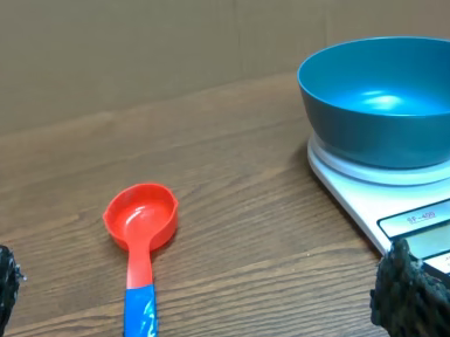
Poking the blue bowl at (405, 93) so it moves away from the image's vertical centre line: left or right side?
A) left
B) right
A
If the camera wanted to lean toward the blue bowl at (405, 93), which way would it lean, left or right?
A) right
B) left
A
